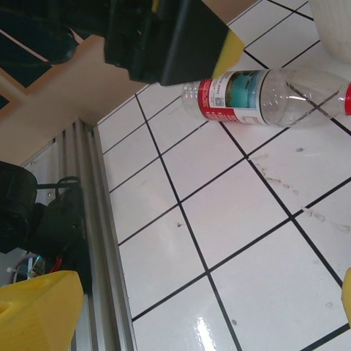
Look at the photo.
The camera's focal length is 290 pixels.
The off-center distance of the aluminium rail near (96, 220) from the gripper centerline is 15.9 cm left.
In the gripper's forward direction, the gap from the tips to the aluminium rail near (96, 220) measures 27.6 cm.
